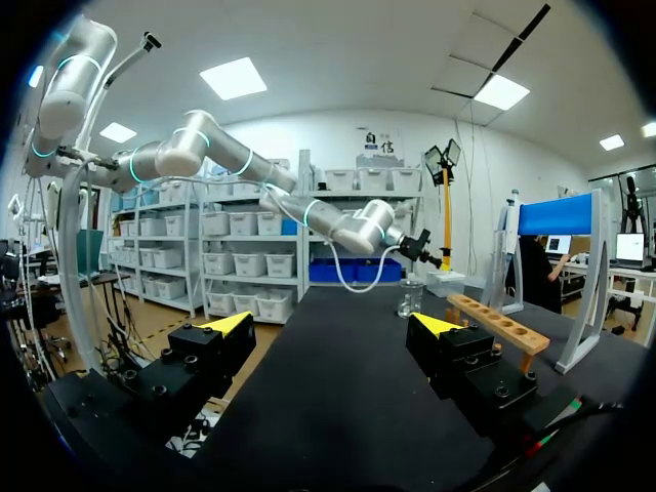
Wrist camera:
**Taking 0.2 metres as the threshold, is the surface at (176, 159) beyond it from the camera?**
Yep

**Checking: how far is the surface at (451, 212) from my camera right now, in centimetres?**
240.5 centimetres

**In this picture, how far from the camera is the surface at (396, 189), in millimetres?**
1974 millimetres

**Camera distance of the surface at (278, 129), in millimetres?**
2567 millimetres

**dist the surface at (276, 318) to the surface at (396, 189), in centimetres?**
172.2 centimetres

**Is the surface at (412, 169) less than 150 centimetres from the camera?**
Nope

